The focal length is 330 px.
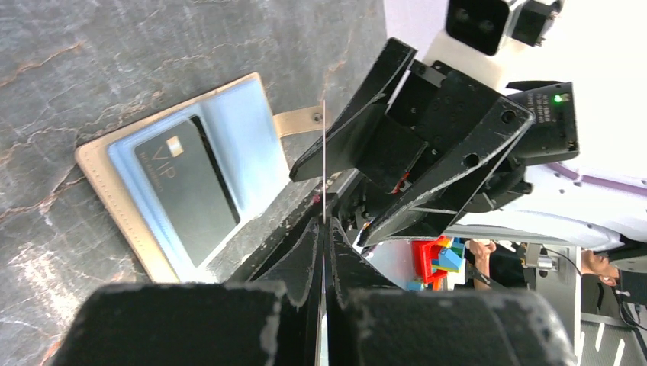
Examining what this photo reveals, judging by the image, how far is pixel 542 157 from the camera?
0.274m

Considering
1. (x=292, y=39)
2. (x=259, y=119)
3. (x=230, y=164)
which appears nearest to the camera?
(x=230, y=164)

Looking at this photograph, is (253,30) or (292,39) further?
(292,39)

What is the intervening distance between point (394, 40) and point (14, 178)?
0.222m

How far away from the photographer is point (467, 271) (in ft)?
4.629

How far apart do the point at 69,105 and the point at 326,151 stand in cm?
13.6

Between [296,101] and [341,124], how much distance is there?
0.140 meters

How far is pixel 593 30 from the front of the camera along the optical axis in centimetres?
53.0

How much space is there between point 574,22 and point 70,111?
2.258 feet

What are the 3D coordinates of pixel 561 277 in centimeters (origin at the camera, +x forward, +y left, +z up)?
(93.0, -65.9, -26.3)

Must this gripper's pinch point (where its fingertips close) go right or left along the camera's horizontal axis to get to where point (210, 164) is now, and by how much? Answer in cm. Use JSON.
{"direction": "left", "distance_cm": 7.8}

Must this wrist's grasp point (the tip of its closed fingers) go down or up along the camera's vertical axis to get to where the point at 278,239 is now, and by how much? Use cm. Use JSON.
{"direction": "down", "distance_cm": 3.4}

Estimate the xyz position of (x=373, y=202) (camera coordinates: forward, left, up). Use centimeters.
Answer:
(47.7, -6.4, -2.6)

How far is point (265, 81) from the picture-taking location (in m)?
0.291

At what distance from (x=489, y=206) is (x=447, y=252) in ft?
1.727

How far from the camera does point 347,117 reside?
8.54 inches

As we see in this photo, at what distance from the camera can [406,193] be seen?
0.630 ft

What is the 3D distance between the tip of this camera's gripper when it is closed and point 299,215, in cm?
20.6

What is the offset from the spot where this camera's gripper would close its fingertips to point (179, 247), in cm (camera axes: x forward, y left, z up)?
(5.2, 8.9, -2.0)

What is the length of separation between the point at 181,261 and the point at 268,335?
7.59 inches

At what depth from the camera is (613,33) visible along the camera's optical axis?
1.708 feet

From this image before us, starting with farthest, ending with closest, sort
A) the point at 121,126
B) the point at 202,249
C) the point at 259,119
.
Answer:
1. the point at 259,119
2. the point at 202,249
3. the point at 121,126

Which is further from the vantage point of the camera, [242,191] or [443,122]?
[242,191]

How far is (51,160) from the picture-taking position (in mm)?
149

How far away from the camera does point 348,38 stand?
45.9 centimetres

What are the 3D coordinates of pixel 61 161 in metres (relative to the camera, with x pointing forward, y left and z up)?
(0.152, 0.125, 0.011)

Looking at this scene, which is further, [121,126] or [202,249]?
[202,249]
